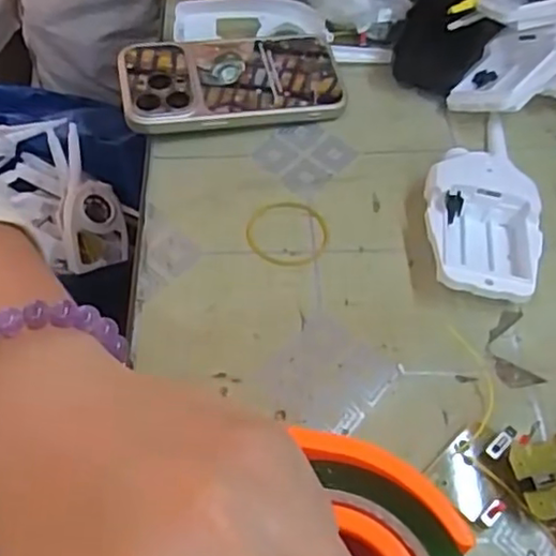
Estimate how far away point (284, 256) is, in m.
0.396
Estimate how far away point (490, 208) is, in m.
0.374
